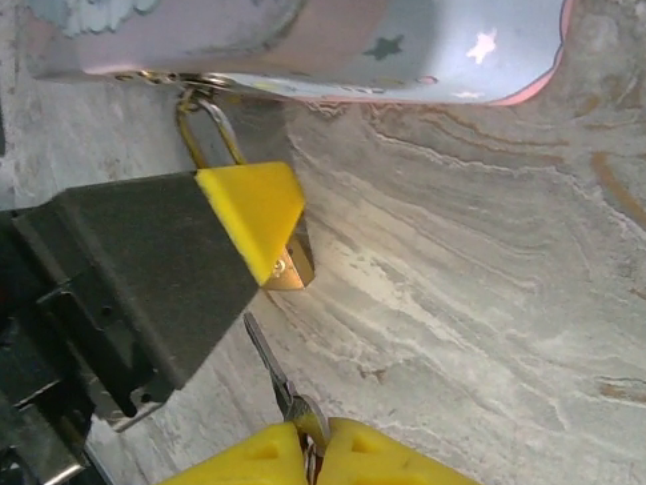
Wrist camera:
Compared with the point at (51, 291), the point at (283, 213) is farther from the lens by 0.037 m.
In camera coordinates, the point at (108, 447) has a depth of 0.364 m.
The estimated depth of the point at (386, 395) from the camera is 0.162 m.
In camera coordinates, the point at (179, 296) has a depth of 0.126 m.
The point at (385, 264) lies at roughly 0.161 m from the camera.
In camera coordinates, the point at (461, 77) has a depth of 0.105 m.
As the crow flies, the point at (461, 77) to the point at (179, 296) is 0.081 m.
